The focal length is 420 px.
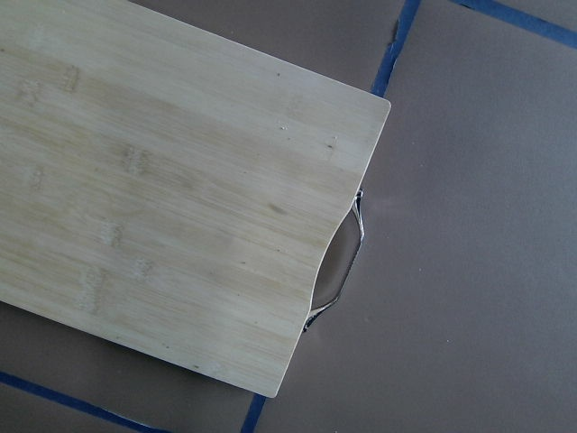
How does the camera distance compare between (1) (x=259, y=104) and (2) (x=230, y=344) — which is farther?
(2) (x=230, y=344)

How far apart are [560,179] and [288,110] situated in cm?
20.9

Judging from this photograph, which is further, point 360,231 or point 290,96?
point 360,231

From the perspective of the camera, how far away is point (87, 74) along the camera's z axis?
0.29m

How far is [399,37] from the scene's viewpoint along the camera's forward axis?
29.9 centimetres

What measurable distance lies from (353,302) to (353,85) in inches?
6.46

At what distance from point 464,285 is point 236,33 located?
10.02 inches

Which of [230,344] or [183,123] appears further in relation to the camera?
[230,344]

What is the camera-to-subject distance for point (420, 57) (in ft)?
0.99

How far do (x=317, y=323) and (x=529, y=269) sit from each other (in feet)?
0.55

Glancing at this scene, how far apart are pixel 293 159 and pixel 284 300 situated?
0.346 feet

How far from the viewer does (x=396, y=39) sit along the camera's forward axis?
0.30 m

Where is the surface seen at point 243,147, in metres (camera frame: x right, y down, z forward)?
(-0.033, -0.048, 0.299)

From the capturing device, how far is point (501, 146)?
1.010 ft

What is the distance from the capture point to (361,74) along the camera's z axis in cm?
30.3

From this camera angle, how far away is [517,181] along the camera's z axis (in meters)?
0.31

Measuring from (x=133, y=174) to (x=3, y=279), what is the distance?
130 millimetres

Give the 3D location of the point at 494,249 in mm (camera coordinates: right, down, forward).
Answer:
(156, 26, 318)

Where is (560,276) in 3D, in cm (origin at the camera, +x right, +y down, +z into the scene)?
(20.9, 4.7, 32.0)

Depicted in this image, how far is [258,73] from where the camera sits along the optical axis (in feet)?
0.96

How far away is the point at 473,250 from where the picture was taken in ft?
1.04
